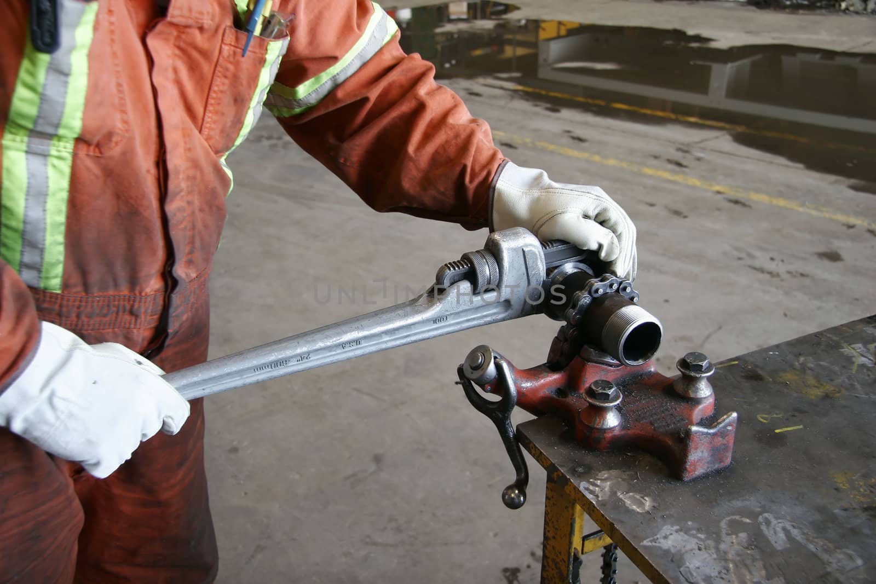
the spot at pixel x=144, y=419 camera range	106 cm.
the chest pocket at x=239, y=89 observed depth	119 cm.
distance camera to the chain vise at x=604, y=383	109 cm.
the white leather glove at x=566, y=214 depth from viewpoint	123 cm.
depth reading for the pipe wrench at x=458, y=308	114 cm.
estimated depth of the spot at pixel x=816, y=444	112 cm.
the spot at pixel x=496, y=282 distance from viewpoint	114 cm.
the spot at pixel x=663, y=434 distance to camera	108 cm.
